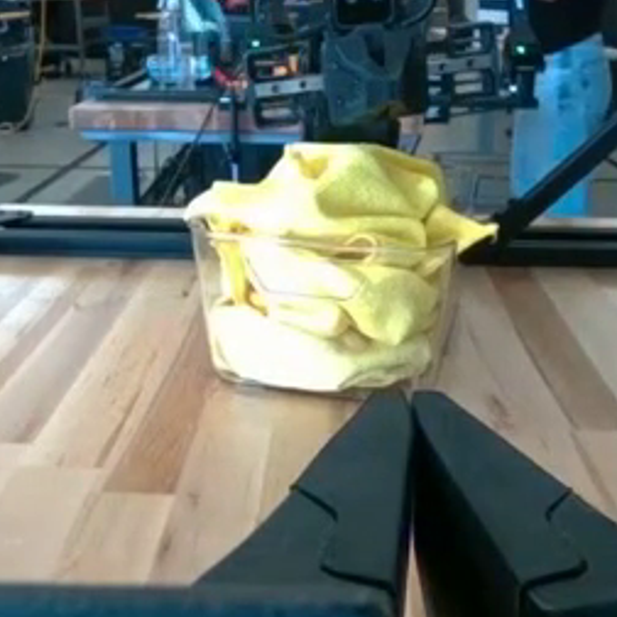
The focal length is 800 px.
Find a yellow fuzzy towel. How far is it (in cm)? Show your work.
Position in the image: (324, 319)
Endpoints: (340, 145), (340, 388)
Size in pixels = 388 - 145 = 243 px
Real size: about 15.3 cm
Depth = focal length * real size / size in pixels = 800 * 15.3 / 243 = 50.4 cm
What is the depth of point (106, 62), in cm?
463.9
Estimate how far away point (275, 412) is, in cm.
49.2
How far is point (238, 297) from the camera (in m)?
0.51
